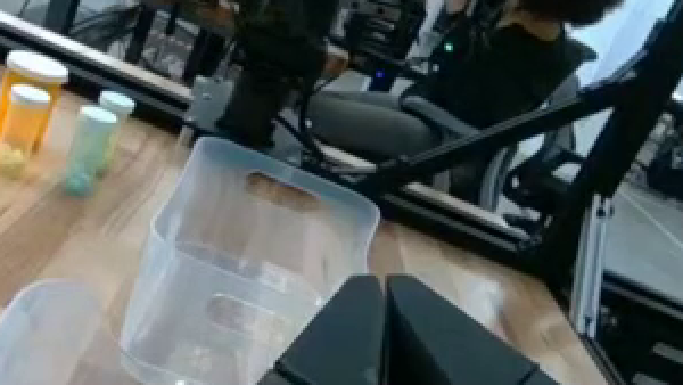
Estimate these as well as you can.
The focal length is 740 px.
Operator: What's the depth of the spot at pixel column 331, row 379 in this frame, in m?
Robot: 0.073 metres
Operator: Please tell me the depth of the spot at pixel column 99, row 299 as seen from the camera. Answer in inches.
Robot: 17.7 inches
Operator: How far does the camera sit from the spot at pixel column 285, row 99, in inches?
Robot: 30.8 inches
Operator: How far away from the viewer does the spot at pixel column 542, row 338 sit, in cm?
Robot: 69.6 centimetres
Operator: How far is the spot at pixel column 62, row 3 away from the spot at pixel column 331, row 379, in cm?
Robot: 195.3 centimetres
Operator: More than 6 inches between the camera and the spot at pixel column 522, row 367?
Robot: No
